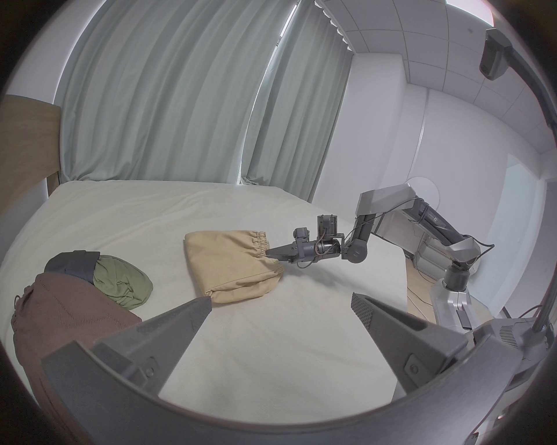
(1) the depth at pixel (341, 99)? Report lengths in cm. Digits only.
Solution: 174.2
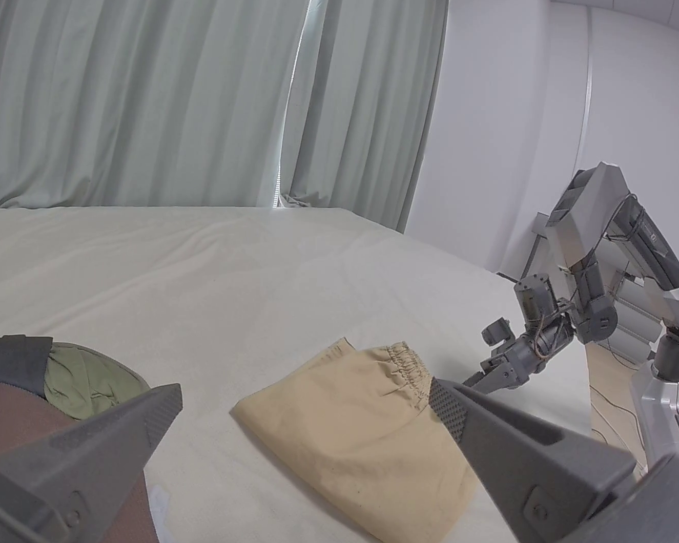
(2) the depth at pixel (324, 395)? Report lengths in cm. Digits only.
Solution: 30.2
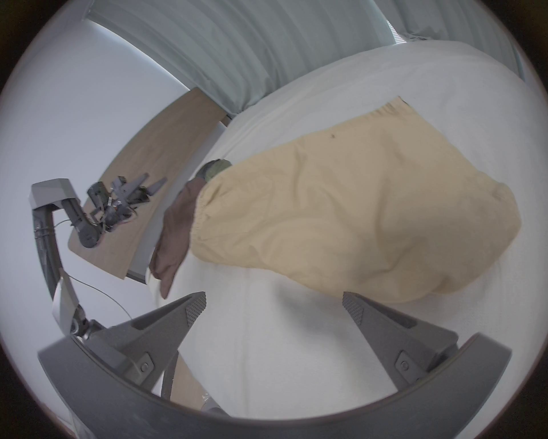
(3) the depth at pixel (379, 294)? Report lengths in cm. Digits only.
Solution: 10.2
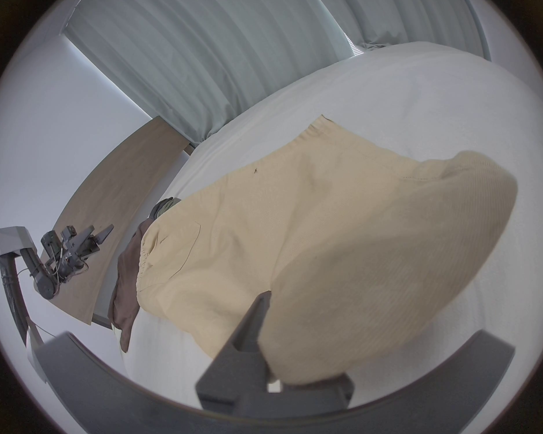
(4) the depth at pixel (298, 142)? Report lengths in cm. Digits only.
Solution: 20.6
